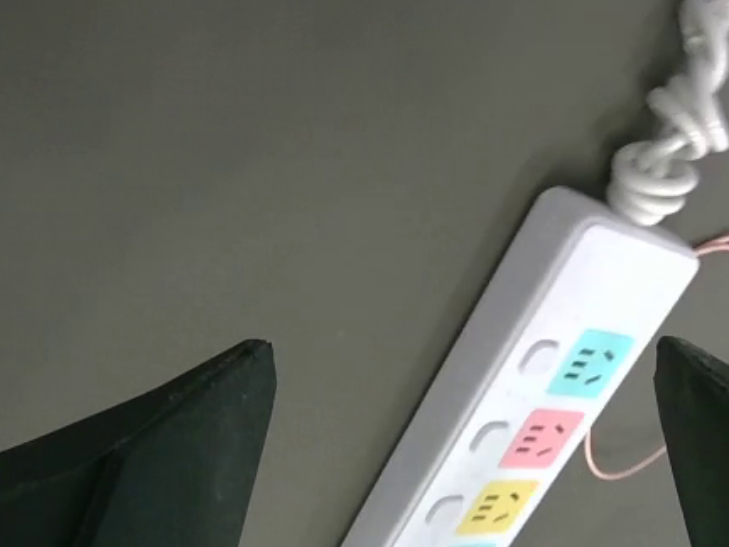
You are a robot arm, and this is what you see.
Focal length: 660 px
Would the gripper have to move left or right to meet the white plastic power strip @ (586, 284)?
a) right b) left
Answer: a)
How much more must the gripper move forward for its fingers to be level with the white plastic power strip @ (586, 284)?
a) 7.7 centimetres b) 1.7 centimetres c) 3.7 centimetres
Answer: a)
